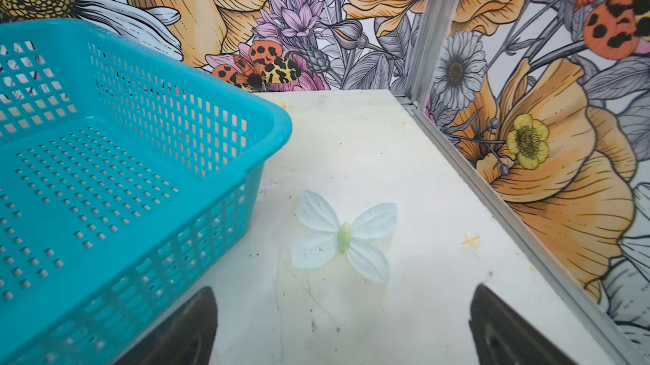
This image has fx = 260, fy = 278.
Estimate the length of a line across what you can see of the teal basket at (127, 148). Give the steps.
True size ≈ 23.4 cm
Edges: (137, 44), (137, 334)
Size in pixels = 334 − 44 = 290 px
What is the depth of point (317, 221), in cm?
24.7
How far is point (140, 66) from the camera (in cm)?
24.9
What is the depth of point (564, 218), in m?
0.287
